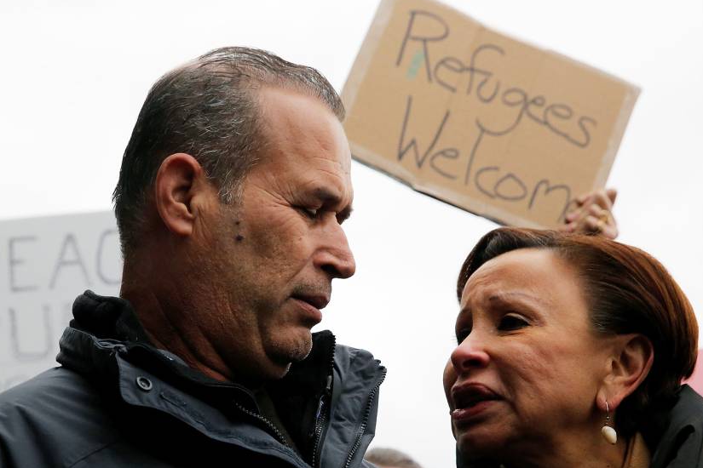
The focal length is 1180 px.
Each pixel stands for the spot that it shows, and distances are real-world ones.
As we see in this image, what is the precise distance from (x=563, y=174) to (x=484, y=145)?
0.28 metres

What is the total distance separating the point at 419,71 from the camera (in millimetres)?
3899

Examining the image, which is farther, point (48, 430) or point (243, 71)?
point (243, 71)

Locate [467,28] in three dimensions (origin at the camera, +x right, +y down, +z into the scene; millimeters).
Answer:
(395, -702, 4013)

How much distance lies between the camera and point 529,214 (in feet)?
12.2

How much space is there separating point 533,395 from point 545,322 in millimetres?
183

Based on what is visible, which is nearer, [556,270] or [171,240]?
[171,240]

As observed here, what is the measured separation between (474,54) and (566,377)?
161 cm

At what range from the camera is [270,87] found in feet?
8.25

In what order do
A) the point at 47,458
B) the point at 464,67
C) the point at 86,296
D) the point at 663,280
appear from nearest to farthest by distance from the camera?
1. the point at 47,458
2. the point at 86,296
3. the point at 663,280
4. the point at 464,67

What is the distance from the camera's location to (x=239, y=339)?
232 cm

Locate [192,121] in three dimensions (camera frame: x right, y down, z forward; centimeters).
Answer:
(-33, -23, 243)

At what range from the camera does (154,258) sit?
239 centimetres

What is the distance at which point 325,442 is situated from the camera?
93.0 inches

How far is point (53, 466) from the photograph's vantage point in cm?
193

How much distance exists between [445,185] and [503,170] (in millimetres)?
198

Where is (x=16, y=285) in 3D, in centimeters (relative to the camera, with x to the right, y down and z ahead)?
(-154, 24, 543)

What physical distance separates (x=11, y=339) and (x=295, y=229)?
10.6 feet

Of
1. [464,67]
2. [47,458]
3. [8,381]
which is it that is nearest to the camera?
[47,458]

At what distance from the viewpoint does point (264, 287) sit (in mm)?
2313

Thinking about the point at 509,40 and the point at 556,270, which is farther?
the point at 509,40

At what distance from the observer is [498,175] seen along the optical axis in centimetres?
380

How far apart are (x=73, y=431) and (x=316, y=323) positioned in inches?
21.8
